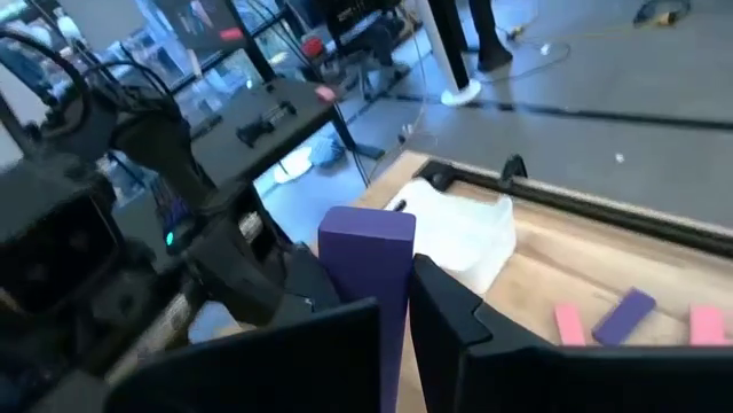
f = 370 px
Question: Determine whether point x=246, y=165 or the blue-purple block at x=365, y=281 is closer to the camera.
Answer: blue-purple block at x=365, y=281

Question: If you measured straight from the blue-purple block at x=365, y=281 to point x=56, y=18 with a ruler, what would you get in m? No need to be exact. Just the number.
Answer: 3.5

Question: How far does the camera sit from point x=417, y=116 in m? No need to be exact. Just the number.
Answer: 2.7

